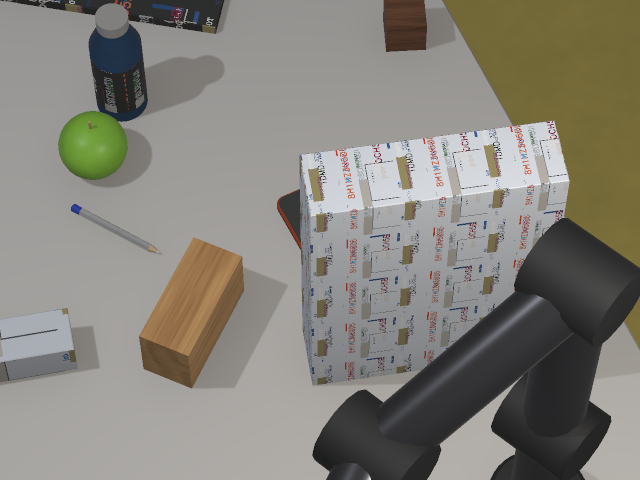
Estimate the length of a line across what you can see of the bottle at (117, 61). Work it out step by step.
Actual size ≈ 4.8 cm
Edge pixels: (91, 65), (142, 59)
Apparent size = √((142 − 91)² + (65 − 59)²) = 51 px
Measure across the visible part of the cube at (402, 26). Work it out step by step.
Actual size ≈ 4.0 cm
Edge pixels: (384, 26), (426, 26)
Apparent size = 426 − 384 = 42 px
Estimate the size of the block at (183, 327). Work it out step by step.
Actual size ≈ 12.5 cm
Edge pixels: (159, 374), (225, 250)
Apparent size = √((225 − 159)² + (374 − 250)²) = 140 px
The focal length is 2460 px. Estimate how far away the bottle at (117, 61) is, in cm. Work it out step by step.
Depth = focal length × actual size ÷ apparent size = 2460 × 4.8 ÷ 51 = 231.5 cm
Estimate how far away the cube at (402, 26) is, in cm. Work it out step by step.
Depth = focal length × actual size ÷ apparent size = 2460 × 4.0 ÷ 42 = 234.3 cm
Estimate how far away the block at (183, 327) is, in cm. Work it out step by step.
Depth = focal length × actual size ÷ apparent size = 2460 × 12.5 ÷ 140 = 219.6 cm
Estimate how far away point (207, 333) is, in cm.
216.9
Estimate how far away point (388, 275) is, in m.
2.038
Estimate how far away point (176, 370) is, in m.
2.171
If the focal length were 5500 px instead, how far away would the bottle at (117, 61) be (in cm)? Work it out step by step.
Depth = focal length × actual size ÷ apparent size = 5500 × 4.8 ÷ 51 = 517.6 cm
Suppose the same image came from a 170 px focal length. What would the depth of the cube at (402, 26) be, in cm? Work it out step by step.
Depth = focal length × actual size ÷ apparent size = 170 × 4.0 ÷ 42 = 16.2 cm
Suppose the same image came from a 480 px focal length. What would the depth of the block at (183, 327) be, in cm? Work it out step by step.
Depth = focal length × actual size ÷ apparent size = 480 × 12.5 ÷ 140 = 42.9 cm
